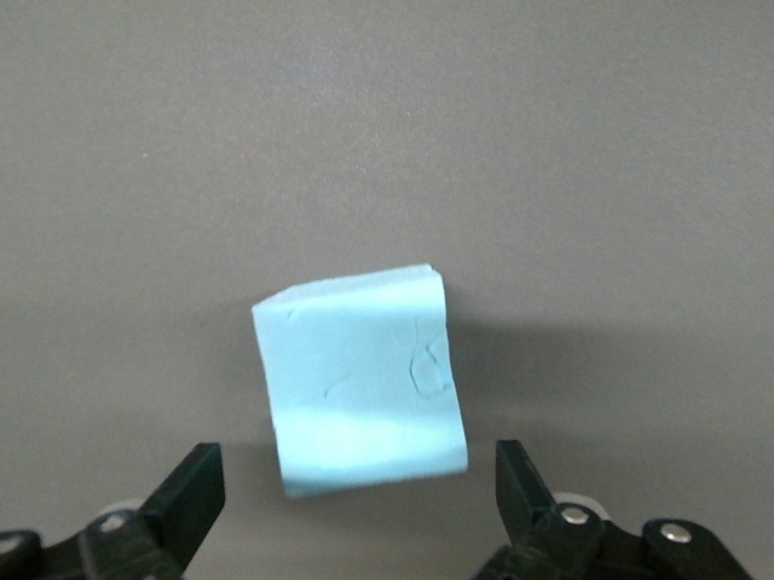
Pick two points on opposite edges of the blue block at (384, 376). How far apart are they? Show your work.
Real size ≈ 5.5 cm
Opposite edges: (269, 395), (449, 366)
Size in the image = sqrt((449 - 269)^2 + (395 - 366)^2) = 182 px
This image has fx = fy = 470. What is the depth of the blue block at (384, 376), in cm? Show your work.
Distance = focal length * real size / size in the image = 470 * 5.5 / 182 = 14.2 cm
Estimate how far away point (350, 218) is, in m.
0.195
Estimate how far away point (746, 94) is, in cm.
18.7
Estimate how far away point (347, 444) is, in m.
0.142
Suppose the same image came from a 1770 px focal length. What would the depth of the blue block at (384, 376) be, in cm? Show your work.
Distance = focal length * real size / size in the image = 1770 * 5.5 / 182 = 53.5 cm
